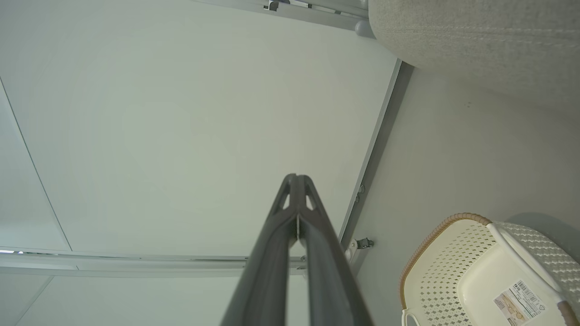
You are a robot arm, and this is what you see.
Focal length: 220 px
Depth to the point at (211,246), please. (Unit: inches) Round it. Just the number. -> 39
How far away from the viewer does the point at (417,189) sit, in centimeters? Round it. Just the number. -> 67
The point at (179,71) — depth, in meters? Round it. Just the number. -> 0.64
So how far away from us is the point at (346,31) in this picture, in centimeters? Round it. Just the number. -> 64
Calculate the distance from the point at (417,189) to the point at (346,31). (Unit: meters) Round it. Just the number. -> 0.51
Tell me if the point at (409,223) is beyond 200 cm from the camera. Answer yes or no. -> no
